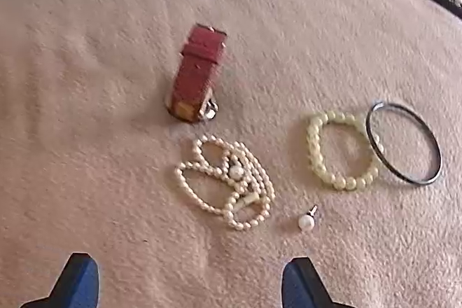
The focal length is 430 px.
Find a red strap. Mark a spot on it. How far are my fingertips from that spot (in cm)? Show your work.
Where the fingertips would meet: at (185, 268), depth ≈ 13.1 cm
Red strap: at (196, 72), depth ≈ 22.7 cm
Ahead = object depth - fingertip depth = 22.7 - 13.1 = 9.6 cm
Right of the fingertips ≈ 0.5 cm
Down from the fingertips ≈ -7.9 cm
Straight-line distance = sqrt(ahead^2 + right^2 + down^2) = sqrt(9.6^2 + 0.5^2 + (-7.9)^2) = 12.4 cm
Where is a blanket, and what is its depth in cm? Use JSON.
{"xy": [115, 64], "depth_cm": 28.0}
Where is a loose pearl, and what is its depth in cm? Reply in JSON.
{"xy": [304, 220], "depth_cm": 23.5}
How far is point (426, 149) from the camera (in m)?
0.287
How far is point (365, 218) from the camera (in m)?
0.247
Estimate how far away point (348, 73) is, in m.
0.313
